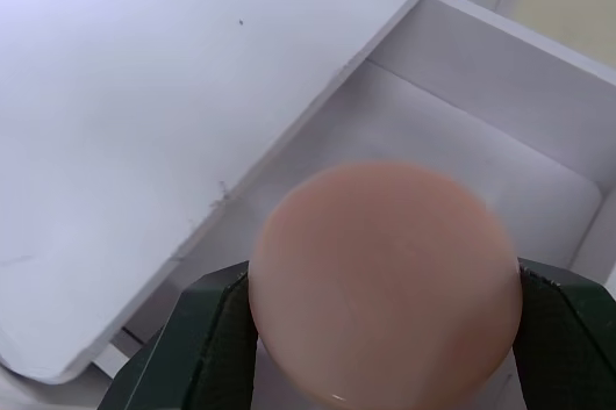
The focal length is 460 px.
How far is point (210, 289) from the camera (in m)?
0.078
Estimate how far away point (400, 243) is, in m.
0.085
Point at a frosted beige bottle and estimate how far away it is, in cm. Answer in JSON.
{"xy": [385, 283], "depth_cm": 8.1}
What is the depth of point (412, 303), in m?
0.080
